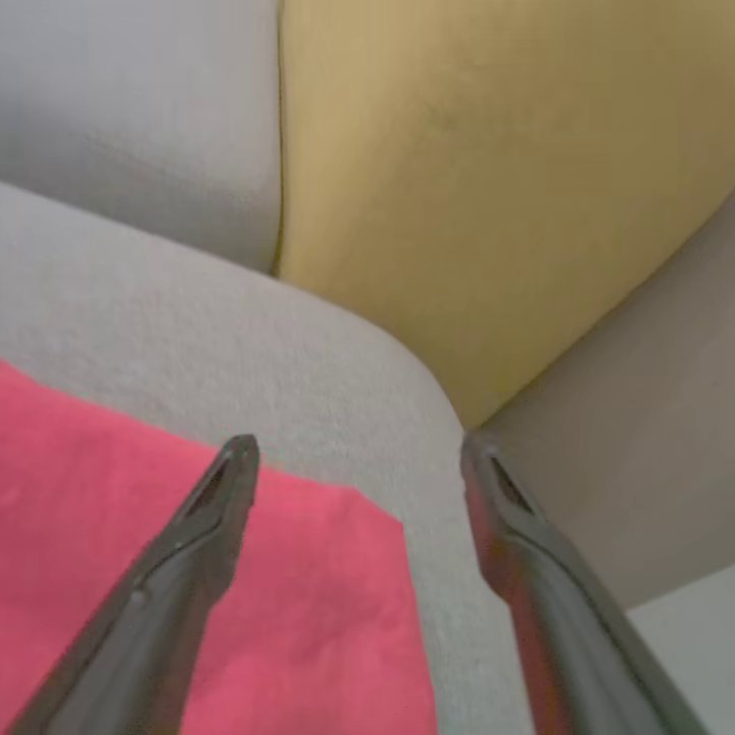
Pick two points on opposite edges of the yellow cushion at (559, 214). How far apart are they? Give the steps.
Real span ~ 38.8 cm
Opposite edges: (281, 214), (712, 214)
Apparent span = 712 - 281 = 431 px
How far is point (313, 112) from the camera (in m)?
0.507
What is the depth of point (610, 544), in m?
0.498
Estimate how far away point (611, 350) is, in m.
0.514
